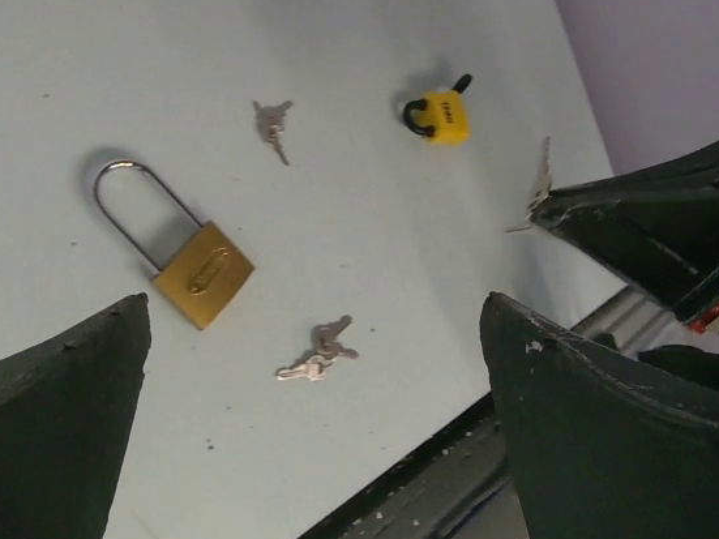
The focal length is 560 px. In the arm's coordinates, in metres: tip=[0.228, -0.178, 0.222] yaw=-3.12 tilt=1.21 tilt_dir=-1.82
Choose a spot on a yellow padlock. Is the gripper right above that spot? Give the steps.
Yellow padlock: at (436, 120)
Where the gripper would land: (101, 349)
Gap right in the image ≈ 0.266 m
Gap up in the image ≈ 0.208 m
Image right, in the arm's axes = (cos(yaw), sin(yaw)) = (cos(-3.12), sin(-3.12)) = (-1.000, -0.022)
Image up, in the arm's axes = (-sin(yaw), cos(yaw)) = (0.022, -1.000)
Move = gap right × image right + gap up × image up = 0.266 × (-1.000, -0.022) + 0.208 × (0.022, -1.000) = (-0.261, -0.214) m
New position = tip + move = (0.228, -0.178) + (-0.261, -0.214) = (-0.033, -0.392) m
Length of the move = √((-0.261)² + (-0.214)²) = 0.338 m
Lined up (within 0.02 m)? 0.338 ≥ 0.02, so no
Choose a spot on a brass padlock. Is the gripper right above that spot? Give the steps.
Brass padlock: at (198, 281)
Where the gripper would land: (101, 349)
Gap right in the image ≈ 0.051 m
Gap up in the image ≈ 0.043 m
Image right, in the arm's axes = (cos(yaw), sin(yaw)) = (cos(-3.12), sin(-3.12)) = (-1.000, -0.022)
Image up, in the arm's axes = (-sin(yaw), cos(yaw)) = (0.022, -1.000)
Move = gap right × image right + gap up × image up = 0.051 × (-1.000, -0.022) + 0.043 × (0.022, -1.000) = (-0.050, -0.044) m
New position = tip + move = (0.228, -0.178) + (-0.050, -0.044) = (0.178, -0.222) m
Length of the move = √((-0.050)² + (-0.044)²) = 0.067 m
Lined up (within 0.02 m)? 0.067 ≥ 0.02, so no
